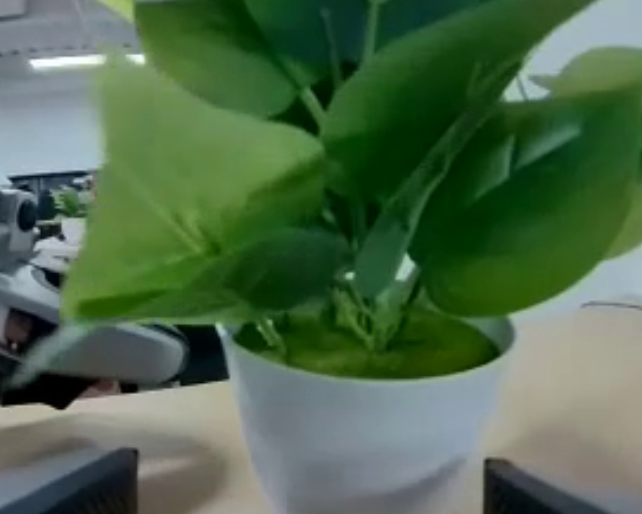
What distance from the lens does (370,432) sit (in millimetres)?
95

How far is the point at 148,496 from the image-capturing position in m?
0.149

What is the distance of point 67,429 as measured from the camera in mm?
200

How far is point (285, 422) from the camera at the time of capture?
10.1 cm

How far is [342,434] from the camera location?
3.78 inches

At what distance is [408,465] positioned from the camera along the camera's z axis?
0.100 metres

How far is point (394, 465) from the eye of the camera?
0.099 m

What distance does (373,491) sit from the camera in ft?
0.335

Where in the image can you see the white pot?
(366, 425)
